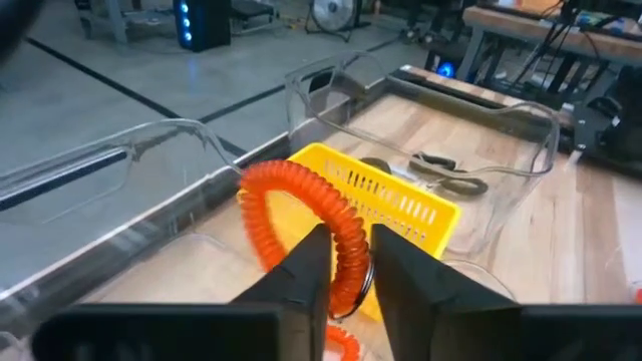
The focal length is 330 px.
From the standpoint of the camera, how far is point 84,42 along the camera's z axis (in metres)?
2.926

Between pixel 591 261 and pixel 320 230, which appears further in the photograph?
pixel 591 261

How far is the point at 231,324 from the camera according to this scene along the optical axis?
3.5 centimetres

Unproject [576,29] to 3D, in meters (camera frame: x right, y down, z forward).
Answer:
(1.065, -0.648, 1.352)

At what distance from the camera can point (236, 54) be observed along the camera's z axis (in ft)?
10.251

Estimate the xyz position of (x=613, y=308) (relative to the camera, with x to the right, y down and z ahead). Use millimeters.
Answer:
(32, 14, 36)

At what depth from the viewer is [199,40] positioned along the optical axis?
317.4 centimetres

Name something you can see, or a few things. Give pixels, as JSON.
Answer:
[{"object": "red-orange spring keychain", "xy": [302, 202]}]

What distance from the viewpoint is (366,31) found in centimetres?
421.3

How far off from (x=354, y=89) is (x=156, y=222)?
0.364m

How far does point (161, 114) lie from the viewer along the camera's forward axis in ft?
6.673

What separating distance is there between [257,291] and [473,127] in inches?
21.96

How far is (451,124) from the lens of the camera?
54.2 centimetres

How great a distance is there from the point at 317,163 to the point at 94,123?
2.045m

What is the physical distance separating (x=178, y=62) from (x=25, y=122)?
131.0 cm

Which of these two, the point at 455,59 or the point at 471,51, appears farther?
the point at 455,59

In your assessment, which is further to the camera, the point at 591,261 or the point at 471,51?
the point at 471,51

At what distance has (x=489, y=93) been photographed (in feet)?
2.234
